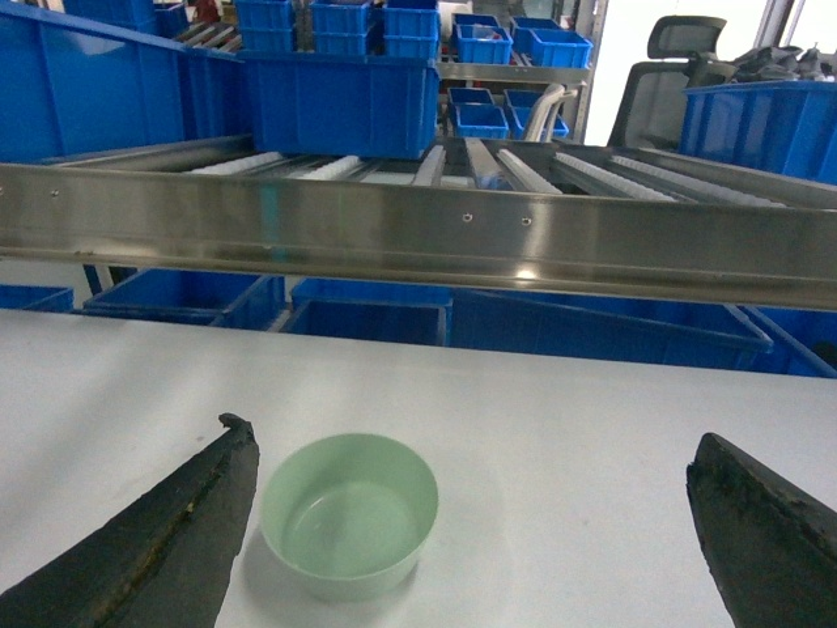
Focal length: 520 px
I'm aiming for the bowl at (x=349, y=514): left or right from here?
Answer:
Left
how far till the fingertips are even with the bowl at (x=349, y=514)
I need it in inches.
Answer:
7.4 in
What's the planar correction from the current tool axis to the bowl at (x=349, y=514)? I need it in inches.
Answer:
2.9 in to the left and 9.8 in down
